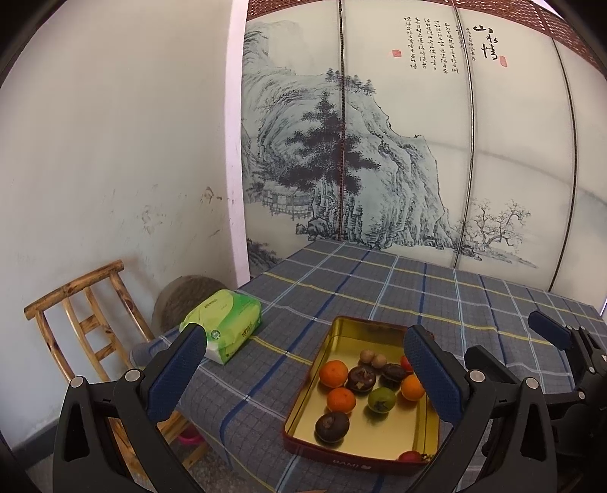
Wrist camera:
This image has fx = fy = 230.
[request] Compared with the surface at (311, 299), is the surface at (218, 186) closer to the camera? Write 1 for yes and 0 for no.
[reply] 0
[request] Now determine: the surface at (238, 232) or the surface at (247, 91), which is farther from the camera?
[reply] Looks like the surface at (238, 232).
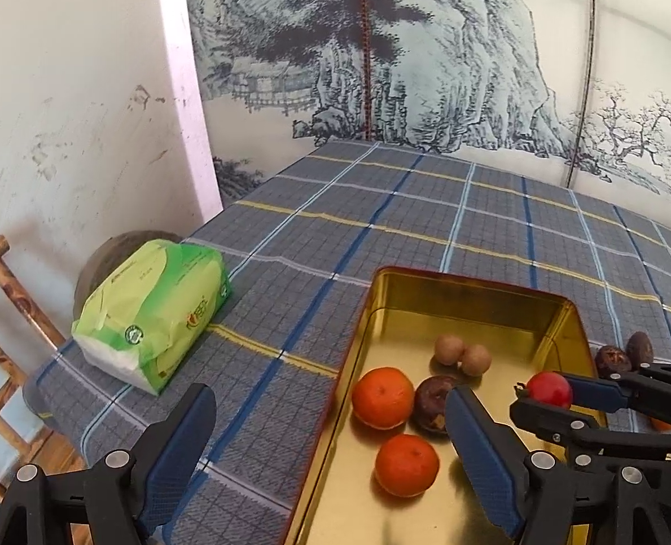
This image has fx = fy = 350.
[request] Compared with the surface at (371, 260), is the surface at (513, 144) closer to the camera? Write 1 for yes and 0 for no.
[reply] 0
[request] Now determine: the surface at (513, 163) or the surface at (239, 401), which is farther from the camera?
[reply] Looks like the surface at (513, 163).
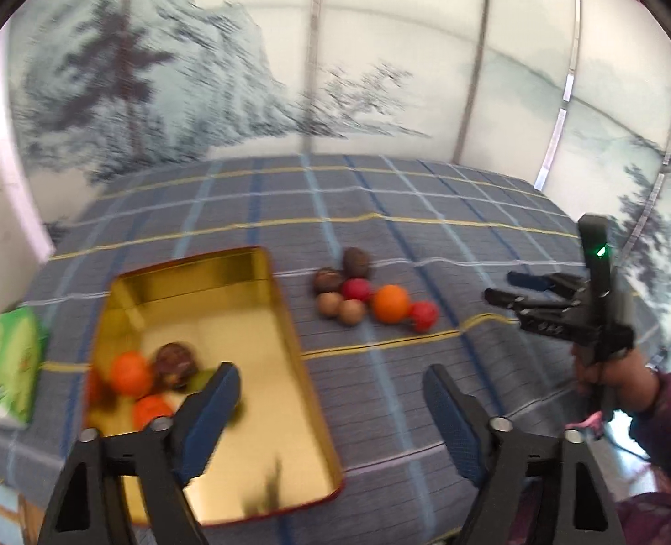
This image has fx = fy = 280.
[request] Compared with the surface at (536, 154), is the surface at (168, 172) closer to the camera? Write 1 for yes and 0 for no.
[reply] 1
[request] Now determine: the surface at (501, 387) or the surface at (378, 250), which is farther from the camera?
[reply] Looks like the surface at (378, 250).
